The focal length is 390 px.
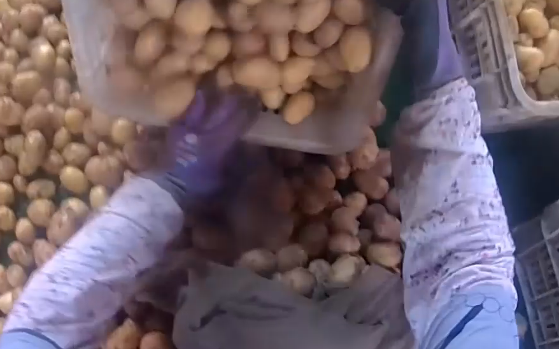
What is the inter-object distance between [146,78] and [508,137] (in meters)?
0.567

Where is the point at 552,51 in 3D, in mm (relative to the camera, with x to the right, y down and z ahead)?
(392, -154, 435)

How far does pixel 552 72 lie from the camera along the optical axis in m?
0.444

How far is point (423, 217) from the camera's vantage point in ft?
1.206

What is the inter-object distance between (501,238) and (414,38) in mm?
207

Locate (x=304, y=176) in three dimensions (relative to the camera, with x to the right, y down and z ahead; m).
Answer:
(0.036, 0.002, 0.571)

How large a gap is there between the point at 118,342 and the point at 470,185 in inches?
18.09

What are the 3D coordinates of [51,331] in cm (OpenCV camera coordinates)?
(-18.0, 13.7, 26.2)

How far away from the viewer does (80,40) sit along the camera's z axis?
0.384 meters

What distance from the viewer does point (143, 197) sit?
389 mm

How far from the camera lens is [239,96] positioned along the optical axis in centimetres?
46.5

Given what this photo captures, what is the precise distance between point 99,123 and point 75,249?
0.259m

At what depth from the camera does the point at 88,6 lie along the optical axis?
1.231 ft

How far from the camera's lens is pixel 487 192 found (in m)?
0.333

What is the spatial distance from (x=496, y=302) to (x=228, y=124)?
347 millimetres

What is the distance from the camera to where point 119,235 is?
35.9 centimetres

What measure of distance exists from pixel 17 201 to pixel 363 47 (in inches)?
22.54

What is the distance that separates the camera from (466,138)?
1.083ft
